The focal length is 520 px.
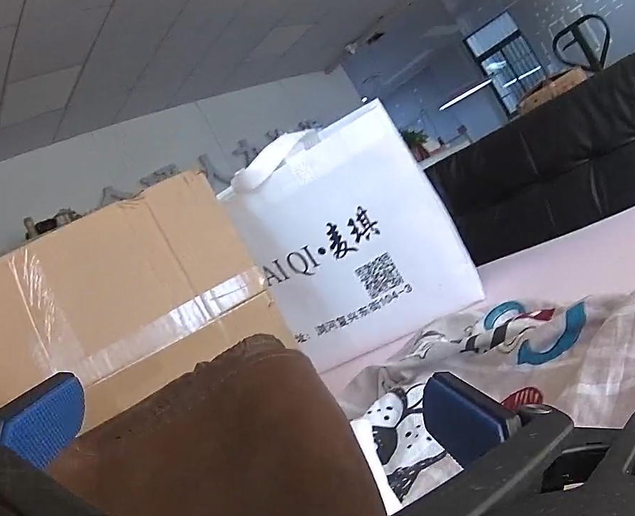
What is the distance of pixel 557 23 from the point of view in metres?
4.899

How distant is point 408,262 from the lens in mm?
606

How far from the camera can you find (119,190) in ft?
13.845

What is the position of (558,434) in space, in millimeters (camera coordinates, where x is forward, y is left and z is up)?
(80, -42, -30)

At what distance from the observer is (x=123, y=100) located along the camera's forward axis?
4037 mm

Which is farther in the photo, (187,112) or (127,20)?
(187,112)

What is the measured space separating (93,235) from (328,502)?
15.01 inches

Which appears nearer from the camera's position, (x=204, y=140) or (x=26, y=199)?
(x=26, y=199)

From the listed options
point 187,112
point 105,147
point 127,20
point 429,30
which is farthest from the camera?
point 429,30

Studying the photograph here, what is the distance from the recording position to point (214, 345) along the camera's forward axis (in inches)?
18.97

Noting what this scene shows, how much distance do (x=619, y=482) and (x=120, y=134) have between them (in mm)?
4771

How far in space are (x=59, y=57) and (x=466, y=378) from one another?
10.997 feet

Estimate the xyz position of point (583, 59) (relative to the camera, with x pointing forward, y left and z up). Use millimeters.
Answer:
(2372, -1419, 1008)

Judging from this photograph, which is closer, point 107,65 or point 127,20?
point 127,20

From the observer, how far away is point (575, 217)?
1412 mm

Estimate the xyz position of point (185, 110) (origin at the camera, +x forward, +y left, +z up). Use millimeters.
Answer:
(4830, 1243, 1419)

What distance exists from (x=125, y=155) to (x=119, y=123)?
330 mm

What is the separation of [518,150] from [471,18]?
4692 millimetres

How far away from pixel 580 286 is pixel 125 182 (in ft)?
14.098

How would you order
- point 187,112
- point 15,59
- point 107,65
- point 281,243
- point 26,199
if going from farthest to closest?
point 187,112 → point 26,199 → point 107,65 → point 15,59 → point 281,243

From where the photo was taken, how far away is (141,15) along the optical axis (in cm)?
300.7

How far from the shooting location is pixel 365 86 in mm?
6076

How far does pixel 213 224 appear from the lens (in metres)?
0.509
